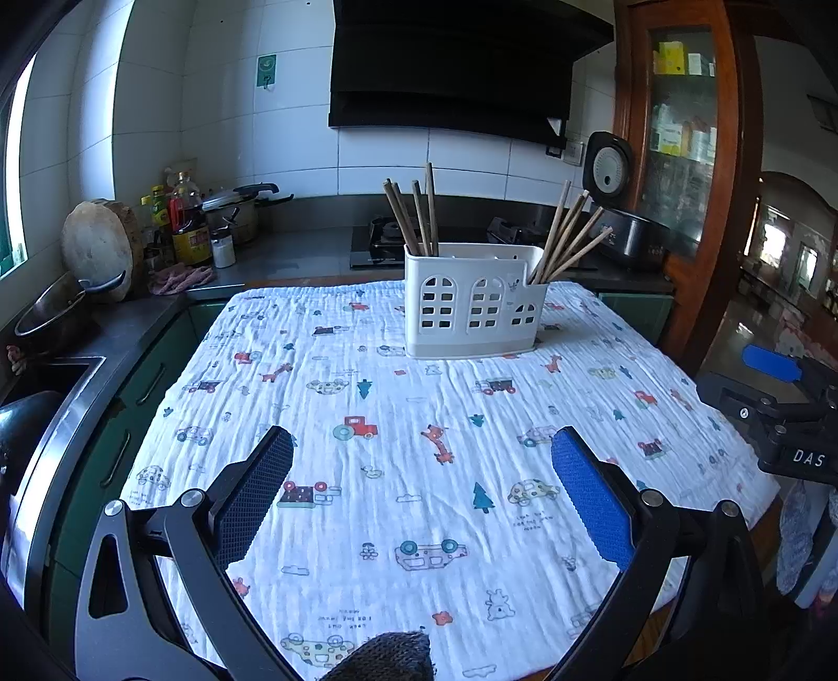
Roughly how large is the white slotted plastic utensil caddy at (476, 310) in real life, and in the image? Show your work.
Physical span ≈ 15.8 cm
Opposite edges: (476, 243), (476, 357)
Span in the image = 357 − 243 = 114 px
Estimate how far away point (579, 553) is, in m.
0.20
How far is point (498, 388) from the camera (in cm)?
38.7
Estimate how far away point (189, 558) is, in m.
0.04
